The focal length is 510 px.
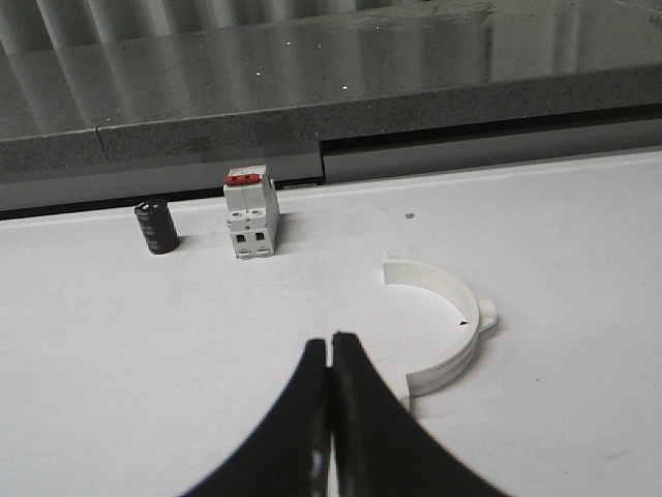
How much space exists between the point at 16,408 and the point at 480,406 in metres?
0.306

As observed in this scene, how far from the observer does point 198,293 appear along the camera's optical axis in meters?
0.436

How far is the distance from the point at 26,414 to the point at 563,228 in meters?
0.440

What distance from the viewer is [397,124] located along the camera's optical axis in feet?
1.726

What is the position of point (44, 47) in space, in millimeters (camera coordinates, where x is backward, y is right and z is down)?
(-1086, -597, -400)

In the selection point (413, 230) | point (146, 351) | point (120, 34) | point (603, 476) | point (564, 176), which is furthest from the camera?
point (120, 34)

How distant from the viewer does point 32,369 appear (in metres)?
0.381

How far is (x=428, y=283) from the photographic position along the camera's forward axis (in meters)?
0.397

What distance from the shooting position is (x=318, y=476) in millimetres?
66

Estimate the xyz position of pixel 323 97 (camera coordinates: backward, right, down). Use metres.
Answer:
(-0.536, -0.005, -0.146)

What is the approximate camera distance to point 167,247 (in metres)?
0.499

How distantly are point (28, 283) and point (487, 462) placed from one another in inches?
16.96

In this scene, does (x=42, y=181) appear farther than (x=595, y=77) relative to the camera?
Yes

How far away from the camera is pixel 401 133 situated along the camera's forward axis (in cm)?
56.6

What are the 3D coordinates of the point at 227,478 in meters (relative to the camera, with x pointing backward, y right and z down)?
(-0.064, -0.013, 0.030)

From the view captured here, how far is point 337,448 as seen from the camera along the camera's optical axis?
0.096 metres

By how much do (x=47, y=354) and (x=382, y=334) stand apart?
25.7 centimetres

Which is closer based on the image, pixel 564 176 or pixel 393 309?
pixel 393 309

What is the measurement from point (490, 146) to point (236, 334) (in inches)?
13.72

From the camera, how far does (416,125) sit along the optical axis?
0.527 m

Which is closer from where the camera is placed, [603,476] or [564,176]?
[603,476]

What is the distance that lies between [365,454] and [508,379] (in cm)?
27.4

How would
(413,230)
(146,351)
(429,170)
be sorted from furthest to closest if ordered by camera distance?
(429,170) > (413,230) > (146,351)
